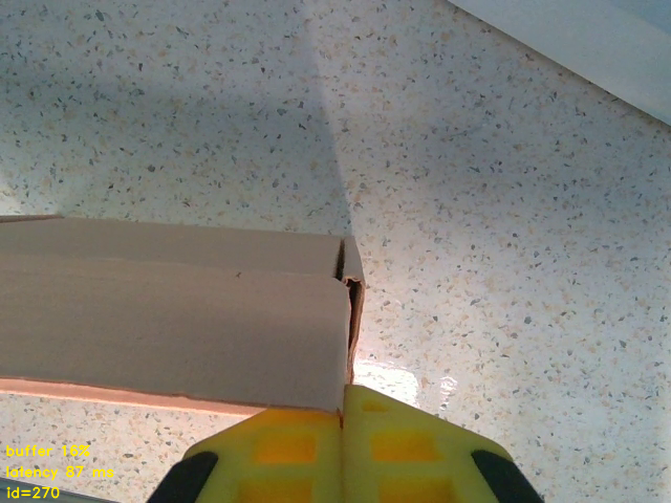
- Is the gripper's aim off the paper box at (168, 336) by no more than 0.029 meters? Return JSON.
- {"result": false}
